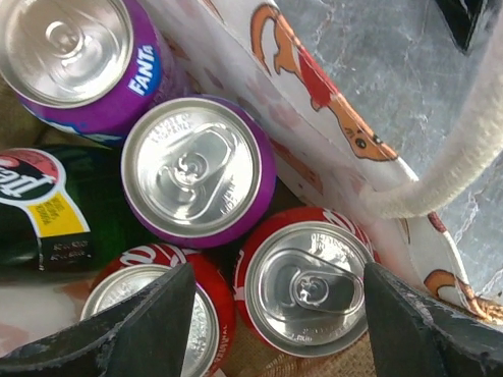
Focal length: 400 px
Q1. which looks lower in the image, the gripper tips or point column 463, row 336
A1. In the image, point column 463, row 336 appears lower than the gripper tips.

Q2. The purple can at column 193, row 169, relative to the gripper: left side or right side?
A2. Left, no doubt.

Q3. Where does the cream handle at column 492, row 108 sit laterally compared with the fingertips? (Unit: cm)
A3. That's 3.6 cm to the right.

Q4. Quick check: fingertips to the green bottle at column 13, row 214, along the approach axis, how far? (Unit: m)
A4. Approx. 0.007 m.

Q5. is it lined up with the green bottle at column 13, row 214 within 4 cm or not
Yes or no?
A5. No.

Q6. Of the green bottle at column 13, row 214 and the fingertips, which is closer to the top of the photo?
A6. The green bottle at column 13, row 214 is nearer the top of the photo than the fingertips.

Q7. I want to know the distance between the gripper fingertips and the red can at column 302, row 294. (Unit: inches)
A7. Looks like 0.6 in.

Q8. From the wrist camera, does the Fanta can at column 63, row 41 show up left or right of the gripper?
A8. That's left.

